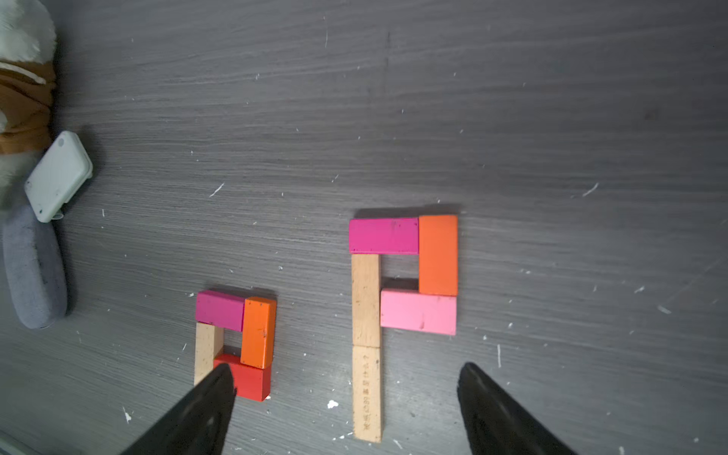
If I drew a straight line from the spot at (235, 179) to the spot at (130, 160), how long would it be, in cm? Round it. 17 centimetres
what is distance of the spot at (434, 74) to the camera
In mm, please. 221 millimetres
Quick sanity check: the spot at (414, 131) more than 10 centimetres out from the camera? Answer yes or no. Yes
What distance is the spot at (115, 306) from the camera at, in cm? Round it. 33 centimetres
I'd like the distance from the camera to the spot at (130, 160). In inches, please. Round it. 13 inches
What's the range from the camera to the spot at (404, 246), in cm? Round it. 21 centimetres
